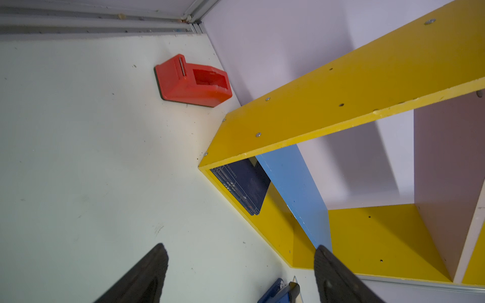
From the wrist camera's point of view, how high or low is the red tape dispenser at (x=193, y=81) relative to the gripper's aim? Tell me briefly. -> 5.9 cm up in the wrist view.
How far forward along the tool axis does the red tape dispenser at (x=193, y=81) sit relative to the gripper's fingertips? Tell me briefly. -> About 28.4 cm, forward only.
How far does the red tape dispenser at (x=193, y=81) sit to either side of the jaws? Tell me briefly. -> I'd say 8.9 cm to the left.
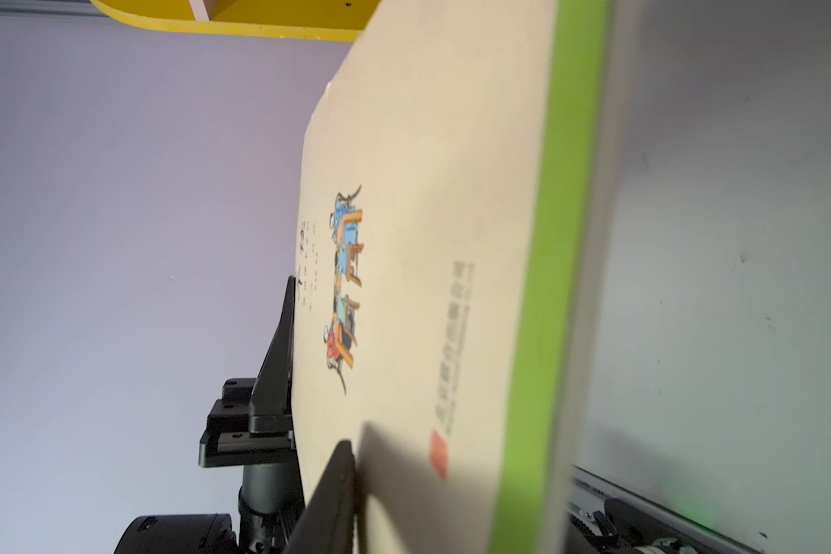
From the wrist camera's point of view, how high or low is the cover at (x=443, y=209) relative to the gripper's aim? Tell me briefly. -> 6.6 cm up in the wrist view.
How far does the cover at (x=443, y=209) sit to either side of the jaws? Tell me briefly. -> I'd say 0.8 cm to the right.
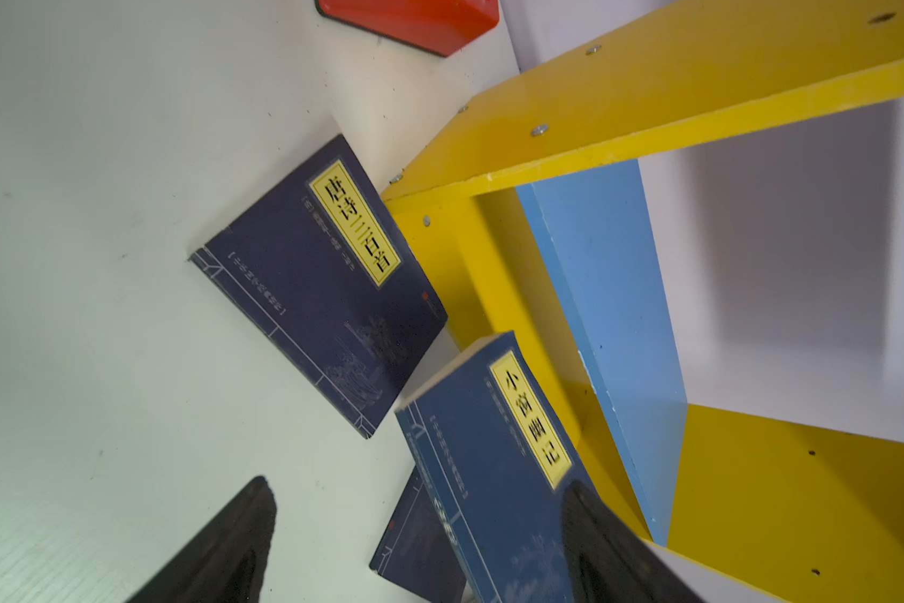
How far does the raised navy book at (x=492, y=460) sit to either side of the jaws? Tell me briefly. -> I'd say 4.6 cm to the right.
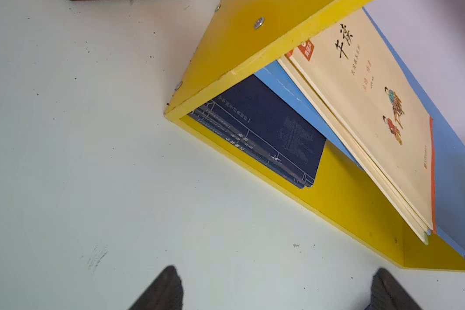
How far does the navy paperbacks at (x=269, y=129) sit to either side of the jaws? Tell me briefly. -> I'd say 0.7 cm to the left.
